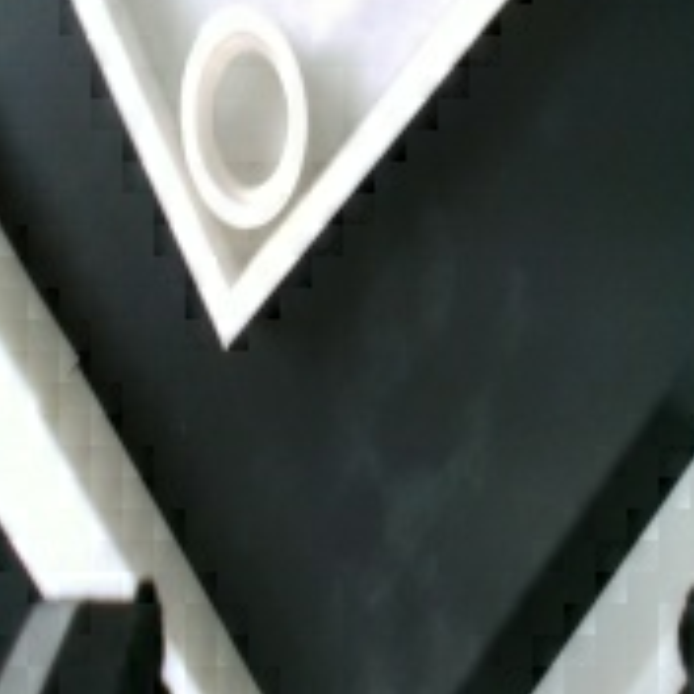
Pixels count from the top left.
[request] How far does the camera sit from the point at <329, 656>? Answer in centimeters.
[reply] 21.4 cm.
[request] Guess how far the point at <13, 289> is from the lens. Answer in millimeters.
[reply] 185 mm.
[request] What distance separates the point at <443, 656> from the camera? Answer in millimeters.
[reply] 217 mm.
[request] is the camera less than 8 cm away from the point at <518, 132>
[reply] No.
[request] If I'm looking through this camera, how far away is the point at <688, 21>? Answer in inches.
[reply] 7.7 in.
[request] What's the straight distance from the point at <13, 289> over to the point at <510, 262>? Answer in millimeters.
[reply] 151 mm.
